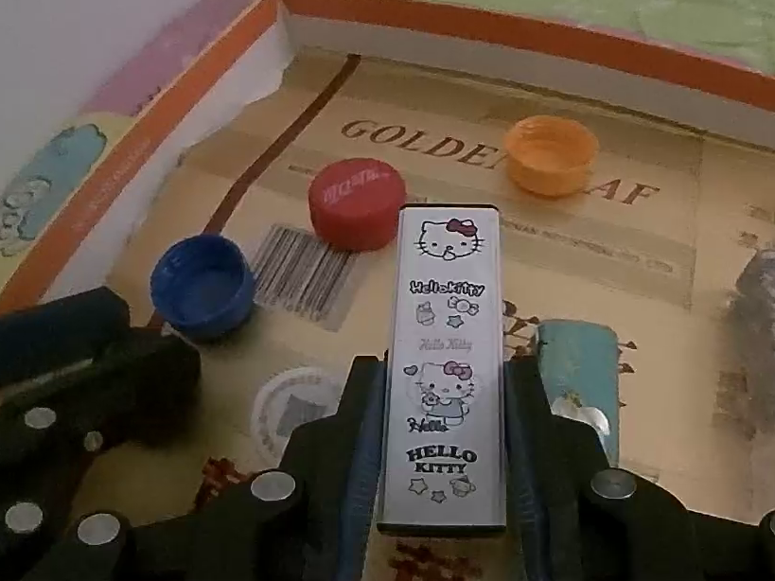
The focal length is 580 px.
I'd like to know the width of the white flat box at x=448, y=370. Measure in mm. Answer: 24 millimeters.
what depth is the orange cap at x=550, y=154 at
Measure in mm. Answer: 192 millimeters.
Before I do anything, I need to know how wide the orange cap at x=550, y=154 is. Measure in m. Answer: 0.031 meters.
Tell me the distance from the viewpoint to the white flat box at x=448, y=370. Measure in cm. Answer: 11.9 centimeters.
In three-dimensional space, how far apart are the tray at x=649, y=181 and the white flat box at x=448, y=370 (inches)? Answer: 4.4 inches.
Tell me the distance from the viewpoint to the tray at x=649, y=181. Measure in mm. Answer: 194 millimeters.
